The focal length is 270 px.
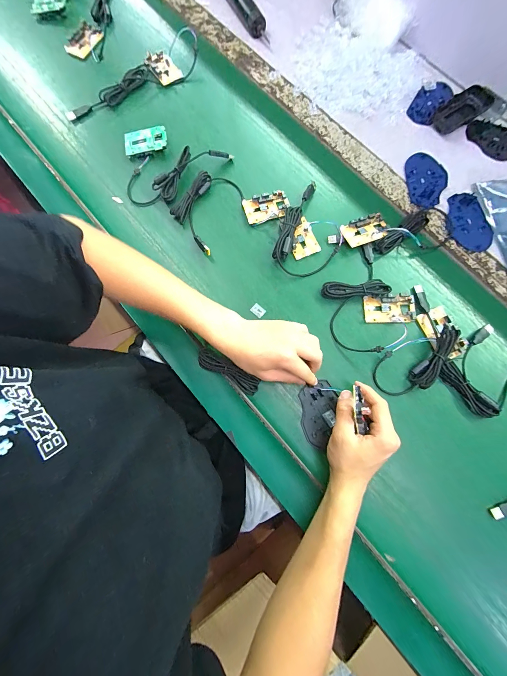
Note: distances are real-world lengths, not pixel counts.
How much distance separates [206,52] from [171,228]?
1.338 feet

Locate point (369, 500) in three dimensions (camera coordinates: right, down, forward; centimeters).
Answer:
(16.1, 22.6, 37.7)

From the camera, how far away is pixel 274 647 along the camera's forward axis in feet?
0.920

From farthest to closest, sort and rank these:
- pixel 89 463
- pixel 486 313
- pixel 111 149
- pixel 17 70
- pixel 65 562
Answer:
pixel 17 70
pixel 111 149
pixel 486 313
pixel 89 463
pixel 65 562

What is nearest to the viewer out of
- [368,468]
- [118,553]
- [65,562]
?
[65,562]

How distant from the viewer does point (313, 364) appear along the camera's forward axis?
389 mm

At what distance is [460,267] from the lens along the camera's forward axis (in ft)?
1.487

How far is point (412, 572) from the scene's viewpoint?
36.8cm

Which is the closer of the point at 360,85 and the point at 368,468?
the point at 368,468

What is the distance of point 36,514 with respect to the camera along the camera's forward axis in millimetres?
178

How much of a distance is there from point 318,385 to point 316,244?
23.5 cm

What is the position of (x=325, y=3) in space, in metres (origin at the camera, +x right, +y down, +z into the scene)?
(0.157, -0.725, 0.587)

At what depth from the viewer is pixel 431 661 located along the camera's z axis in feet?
1.119

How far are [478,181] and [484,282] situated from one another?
0.195m

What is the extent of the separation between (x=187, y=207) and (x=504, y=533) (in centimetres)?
68.2

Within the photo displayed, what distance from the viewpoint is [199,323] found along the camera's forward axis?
0.348 m

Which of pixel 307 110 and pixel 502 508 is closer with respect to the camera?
pixel 502 508

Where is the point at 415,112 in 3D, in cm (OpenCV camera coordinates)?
(31.5, -44.0, 52.8)

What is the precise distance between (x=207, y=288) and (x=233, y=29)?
0.576 m

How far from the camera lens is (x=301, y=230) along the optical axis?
1.518 feet

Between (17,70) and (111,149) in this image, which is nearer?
(111,149)

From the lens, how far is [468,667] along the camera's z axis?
35.0 centimetres

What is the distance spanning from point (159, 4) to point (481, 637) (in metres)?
1.259
